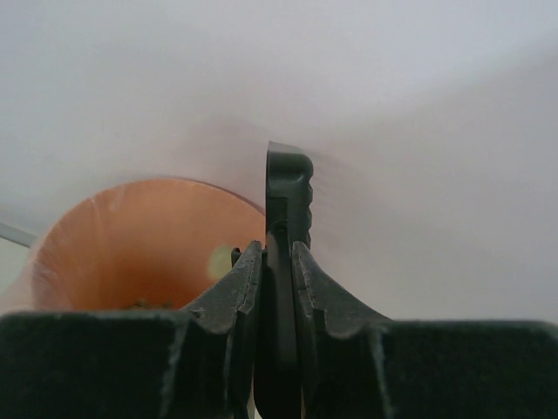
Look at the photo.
how far away is the spot at pixel (207, 225) from the camera in this shot
(Unit: cm) -> 40.9 cm
how far away is the spot at pixel (442, 133) from the camera in this shot
(Unit: cm) -> 31.4 cm
how far away is the spot at pixel (127, 34) from the camera in this shot
(Unit: cm) -> 31.0 cm
how far away is the spot at pixel (257, 251) from the camera in this shot
(Unit: cm) -> 13.5 cm
how far away is the spot at pixel (162, 112) from the camera in this shot
(Unit: cm) -> 35.4 cm
how far away is the spot at pixel (23, 231) from the camera in this shot
(Unit: cm) -> 53.7 cm
Estimate depth: the spot at pixel (167, 133). (Unit: cm) -> 37.0 cm
From the spot at pixel (257, 251), how far is the spot at pixel (23, 231)? (Unit: cm) -> 57.0 cm
